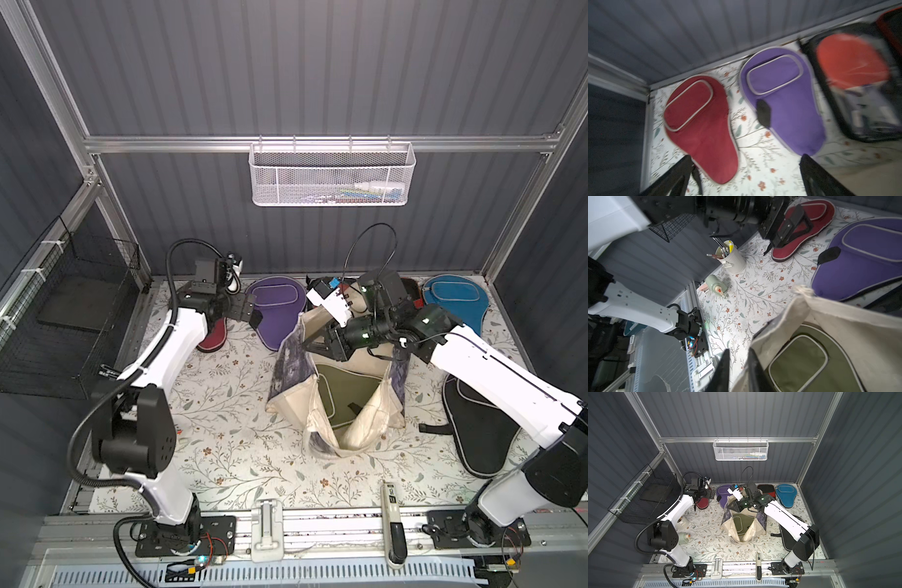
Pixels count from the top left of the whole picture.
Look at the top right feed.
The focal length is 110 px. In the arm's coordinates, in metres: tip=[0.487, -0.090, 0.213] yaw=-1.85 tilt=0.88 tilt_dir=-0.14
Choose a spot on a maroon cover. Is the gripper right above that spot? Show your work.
Maroon cover: at (701, 125)
Spot straight below the gripper: (758, 151)
Error right in the picture ≈ -0.136 m
Error up in the picture ≈ 0.057 m
Picture right, in the arm's axes = (cos(yaw), sin(yaw)) = (cos(-1.85), sin(-1.85)) = (-0.276, -0.961)
Picture up, in the arm's axes = (-sin(yaw), cos(yaw)) = (0.961, -0.276)
Move = error right × picture right + error up × picture up = -0.136 × (-0.276, -0.961) + 0.057 × (0.961, -0.276) = (0.092, 0.115) m
Target = tip + move = (0.487, -0.090) + (0.092, 0.115) = (0.579, 0.025) m
Distance to move = √(0.092² + 0.115²) = 0.147 m
Lined up (within 0.02 m)? 0.147 ≥ 0.02, so no
